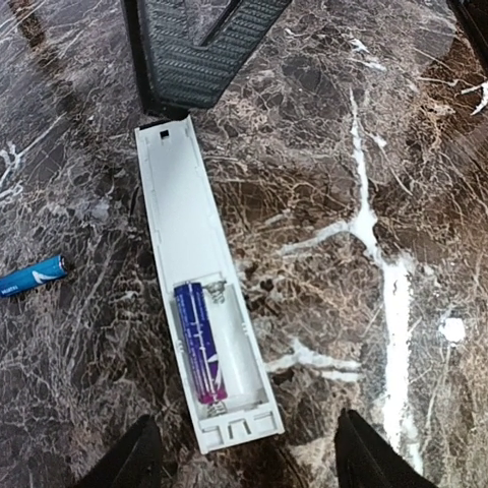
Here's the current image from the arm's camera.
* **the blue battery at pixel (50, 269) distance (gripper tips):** 11.8cm
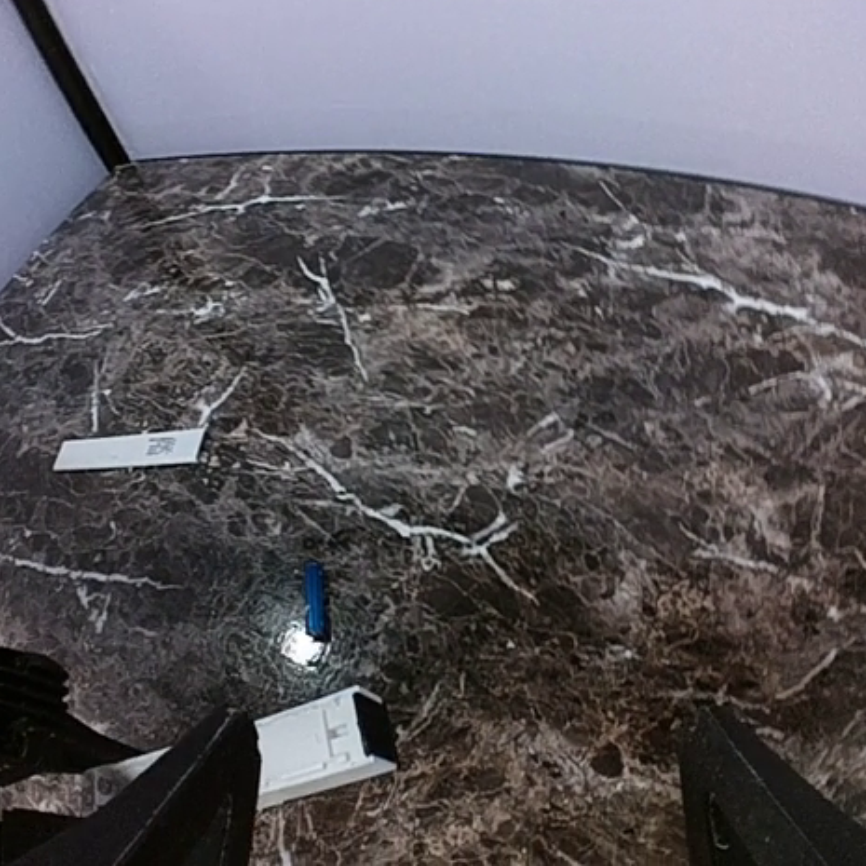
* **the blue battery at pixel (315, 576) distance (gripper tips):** 27.3cm
